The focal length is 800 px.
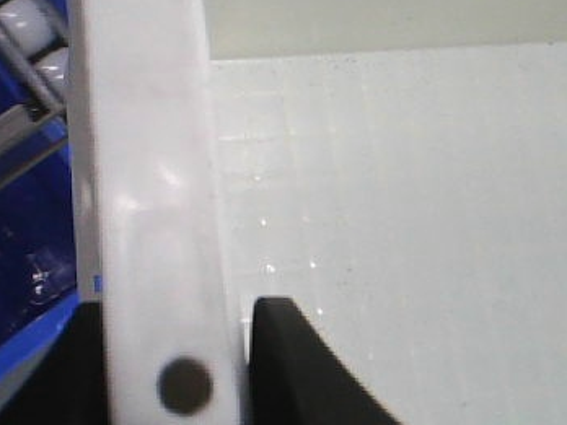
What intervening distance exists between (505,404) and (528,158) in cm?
9.7

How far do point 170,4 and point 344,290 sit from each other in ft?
0.742

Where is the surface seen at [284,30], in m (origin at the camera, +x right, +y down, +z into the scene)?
(0.001, -0.065, 0.287)

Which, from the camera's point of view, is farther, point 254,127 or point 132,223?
point 254,127

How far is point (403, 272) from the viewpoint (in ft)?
1.056

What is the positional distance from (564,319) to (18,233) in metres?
0.678

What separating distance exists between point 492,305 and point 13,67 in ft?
0.951

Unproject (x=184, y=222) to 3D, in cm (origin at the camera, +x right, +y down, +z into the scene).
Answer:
(-1.1, 0.1, 9.3)

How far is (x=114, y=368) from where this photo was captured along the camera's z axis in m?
0.087

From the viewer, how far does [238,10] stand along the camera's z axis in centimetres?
29.5

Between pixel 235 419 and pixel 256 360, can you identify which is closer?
pixel 235 419

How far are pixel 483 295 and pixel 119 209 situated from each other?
0.835 ft

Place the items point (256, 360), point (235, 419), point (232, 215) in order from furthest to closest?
point (232, 215) → point (256, 360) → point (235, 419)

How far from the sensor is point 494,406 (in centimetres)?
32.5

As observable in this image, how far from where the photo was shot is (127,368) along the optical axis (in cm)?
8.7

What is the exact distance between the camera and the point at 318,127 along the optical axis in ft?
1.058

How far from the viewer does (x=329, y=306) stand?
12.90 inches

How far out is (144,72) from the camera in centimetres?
9.9

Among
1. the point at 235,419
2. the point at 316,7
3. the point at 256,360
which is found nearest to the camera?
the point at 235,419

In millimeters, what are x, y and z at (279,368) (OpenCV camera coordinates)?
(-1, 19, 98)

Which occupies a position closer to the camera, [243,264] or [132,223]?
[132,223]

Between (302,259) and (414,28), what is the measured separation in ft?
0.319

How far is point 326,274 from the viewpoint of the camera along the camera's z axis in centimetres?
31.6
